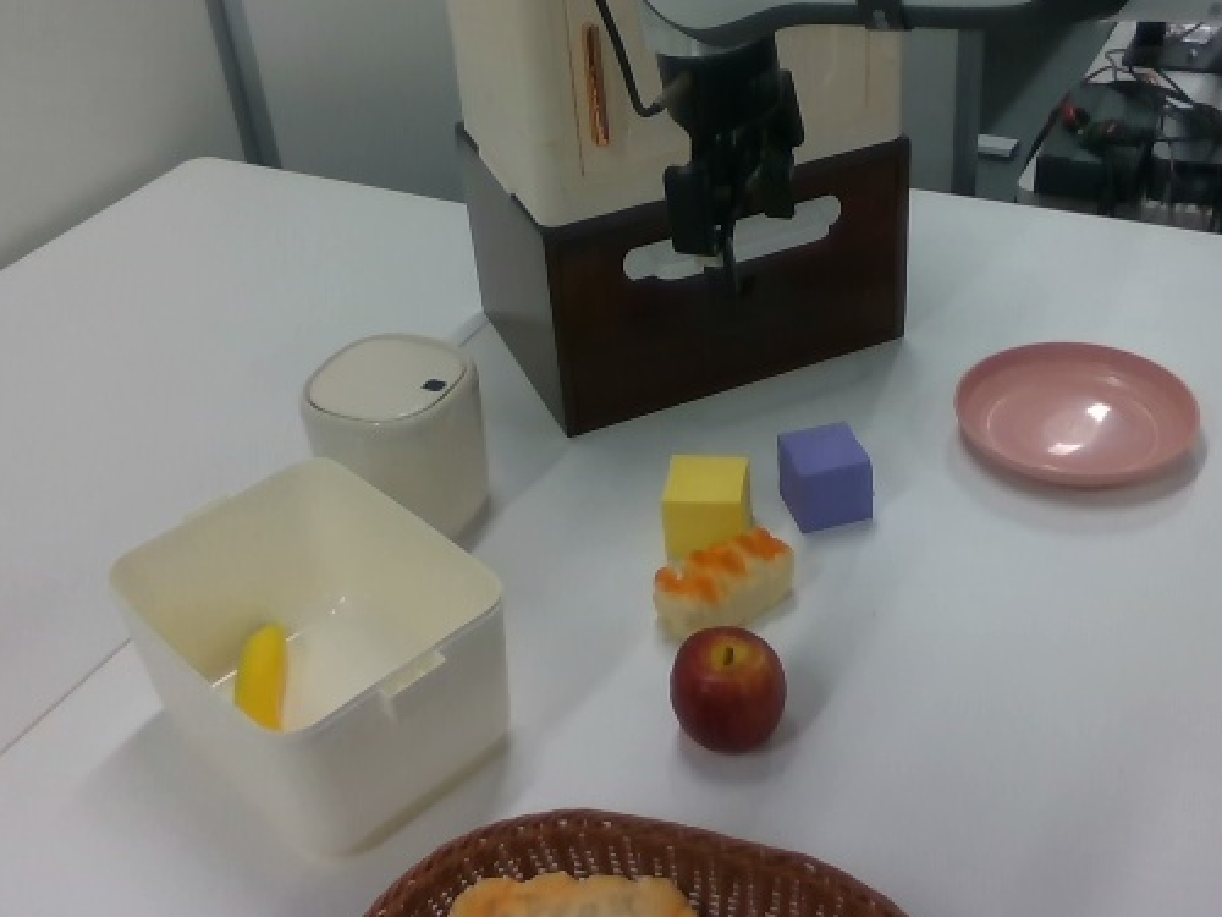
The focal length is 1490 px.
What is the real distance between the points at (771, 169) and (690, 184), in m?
0.127
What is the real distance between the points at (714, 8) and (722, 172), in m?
0.210
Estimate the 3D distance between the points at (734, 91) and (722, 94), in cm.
0.8
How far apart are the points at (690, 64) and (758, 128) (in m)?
0.072
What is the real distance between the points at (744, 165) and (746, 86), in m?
0.058
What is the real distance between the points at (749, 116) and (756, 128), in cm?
4.6
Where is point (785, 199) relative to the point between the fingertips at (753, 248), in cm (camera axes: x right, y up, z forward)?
2.4, 3.5, 1.7
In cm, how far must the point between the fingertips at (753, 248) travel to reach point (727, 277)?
5.2
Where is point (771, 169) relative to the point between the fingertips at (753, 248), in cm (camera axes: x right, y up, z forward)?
1.3, 5.4, 0.9
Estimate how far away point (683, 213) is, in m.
0.931
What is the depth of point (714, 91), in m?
0.908
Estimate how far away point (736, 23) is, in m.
0.748
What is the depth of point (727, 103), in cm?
91.2
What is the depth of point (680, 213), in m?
0.932
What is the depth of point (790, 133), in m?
1.021
